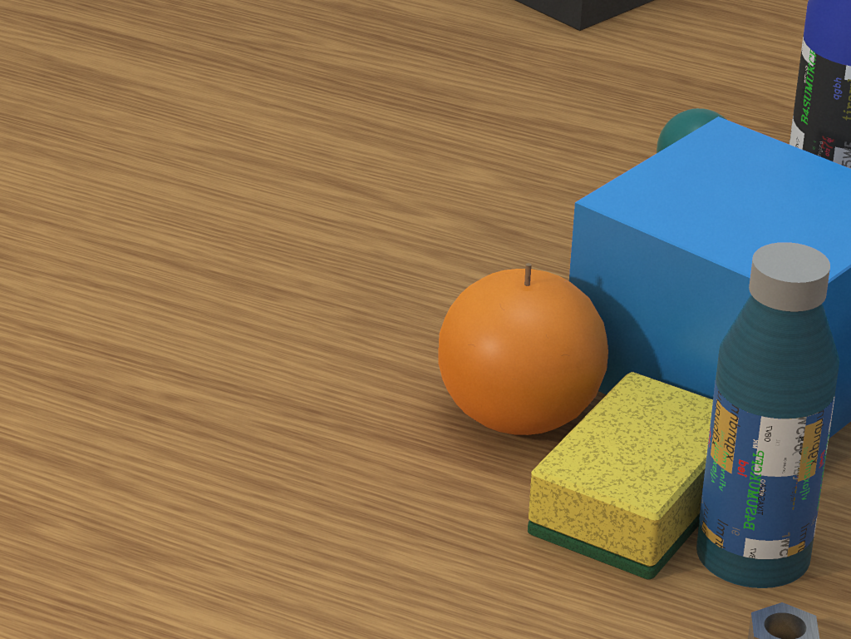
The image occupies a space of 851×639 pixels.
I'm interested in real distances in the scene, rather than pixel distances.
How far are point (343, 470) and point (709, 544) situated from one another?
16.4 cm

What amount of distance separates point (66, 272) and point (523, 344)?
10.27 inches

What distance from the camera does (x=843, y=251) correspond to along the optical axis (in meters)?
1.082

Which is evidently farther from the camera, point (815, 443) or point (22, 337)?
point (22, 337)

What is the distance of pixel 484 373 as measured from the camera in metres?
1.081

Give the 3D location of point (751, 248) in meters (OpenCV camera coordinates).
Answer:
(0.139, -0.030, 1.082)

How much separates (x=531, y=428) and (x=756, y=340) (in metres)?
0.147

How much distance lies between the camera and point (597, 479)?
40.80 inches

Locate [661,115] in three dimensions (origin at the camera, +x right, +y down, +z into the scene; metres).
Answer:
(0.128, -0.111, 1.379)

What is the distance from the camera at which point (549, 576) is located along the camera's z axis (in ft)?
3.396

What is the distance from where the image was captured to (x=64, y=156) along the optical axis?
1.318 meters

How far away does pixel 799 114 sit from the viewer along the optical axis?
1248 mm

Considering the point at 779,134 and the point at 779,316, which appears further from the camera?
the point at 779,134

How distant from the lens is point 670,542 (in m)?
1.039

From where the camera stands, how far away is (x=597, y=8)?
4.801 ft

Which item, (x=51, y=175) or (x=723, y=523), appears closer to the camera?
(x=723, y=523)

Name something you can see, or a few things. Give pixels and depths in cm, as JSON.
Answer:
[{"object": "bottle", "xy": [770, 423], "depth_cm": 99.0}]

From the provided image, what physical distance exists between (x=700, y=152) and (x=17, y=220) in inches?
13.65
